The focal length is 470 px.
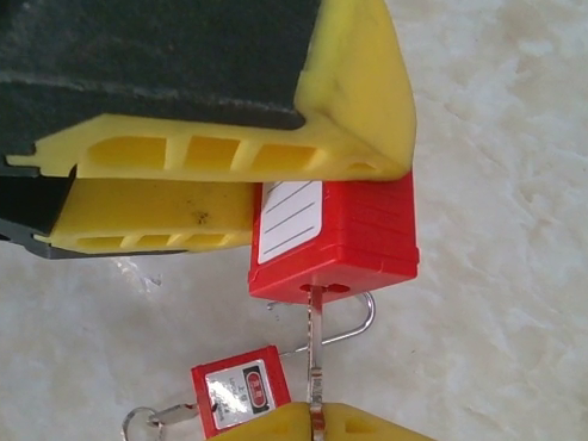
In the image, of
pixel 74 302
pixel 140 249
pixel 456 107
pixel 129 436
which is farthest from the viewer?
pixel 456 107

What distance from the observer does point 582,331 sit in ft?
0.871

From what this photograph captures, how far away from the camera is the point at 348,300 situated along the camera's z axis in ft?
0.883

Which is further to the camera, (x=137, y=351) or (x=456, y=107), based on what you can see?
(x=456, y=107)

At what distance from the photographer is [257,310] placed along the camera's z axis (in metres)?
0.266

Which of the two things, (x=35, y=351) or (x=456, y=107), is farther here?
(x=456, y=107)

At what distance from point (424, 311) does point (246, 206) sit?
7.27 inches

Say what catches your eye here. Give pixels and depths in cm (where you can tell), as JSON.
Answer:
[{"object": "key", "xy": [314, 341]}, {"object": "red padlock", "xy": [336, 234], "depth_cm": 8.4}]

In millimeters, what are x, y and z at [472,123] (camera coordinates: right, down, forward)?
(122, -66, 319)

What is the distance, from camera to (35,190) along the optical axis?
0.313ft

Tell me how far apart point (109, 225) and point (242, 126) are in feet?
0.168

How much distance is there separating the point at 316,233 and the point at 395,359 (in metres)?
0.192

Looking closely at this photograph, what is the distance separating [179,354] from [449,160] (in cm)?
20.6

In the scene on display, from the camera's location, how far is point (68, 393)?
9.66 inches

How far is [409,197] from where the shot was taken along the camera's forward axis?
0.094m

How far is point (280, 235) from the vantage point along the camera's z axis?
0.329ft

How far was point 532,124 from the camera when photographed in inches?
12.63

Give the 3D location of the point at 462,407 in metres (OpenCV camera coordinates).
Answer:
(0.092, 0.102, 0.248)
